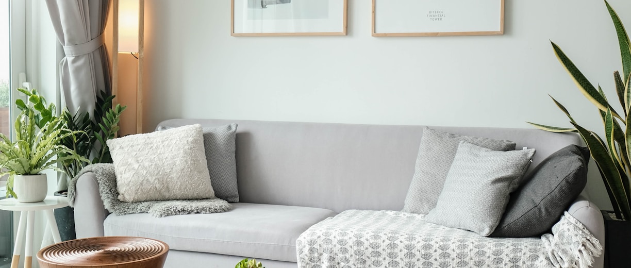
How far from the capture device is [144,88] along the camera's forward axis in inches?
140

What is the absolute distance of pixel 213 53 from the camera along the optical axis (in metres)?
3.42

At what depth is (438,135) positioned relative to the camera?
8.94ft

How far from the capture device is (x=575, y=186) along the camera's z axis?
2062 millimetres

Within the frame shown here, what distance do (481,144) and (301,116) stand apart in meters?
1.10

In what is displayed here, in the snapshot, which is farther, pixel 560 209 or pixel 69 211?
pixel 69 211

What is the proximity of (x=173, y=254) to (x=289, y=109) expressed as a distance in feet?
3.82

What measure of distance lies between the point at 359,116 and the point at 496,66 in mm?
792

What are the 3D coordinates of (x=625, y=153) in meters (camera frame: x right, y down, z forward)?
(1.37, 0.09, 2.44)

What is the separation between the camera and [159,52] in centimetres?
352

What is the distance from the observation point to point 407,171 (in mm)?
2818

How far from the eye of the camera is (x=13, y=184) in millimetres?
2619

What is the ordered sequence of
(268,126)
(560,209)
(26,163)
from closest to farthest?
(560,209) < (26,163) < (268,126)

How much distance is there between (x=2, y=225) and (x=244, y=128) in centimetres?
142

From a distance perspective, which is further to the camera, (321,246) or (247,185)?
(247,185)

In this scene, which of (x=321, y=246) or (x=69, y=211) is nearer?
(x=321, y=246)

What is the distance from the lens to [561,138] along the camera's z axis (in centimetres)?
266

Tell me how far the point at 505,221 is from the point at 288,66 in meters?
1.62

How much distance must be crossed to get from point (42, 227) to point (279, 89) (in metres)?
1.59

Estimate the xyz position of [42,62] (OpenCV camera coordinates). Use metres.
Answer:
(-1.58, -0.42, 3.21)

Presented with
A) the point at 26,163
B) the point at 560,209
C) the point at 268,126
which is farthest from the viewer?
the point at 268,126

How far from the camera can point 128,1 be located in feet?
11.3

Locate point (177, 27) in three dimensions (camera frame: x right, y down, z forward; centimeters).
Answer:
(-87, -67, 348)
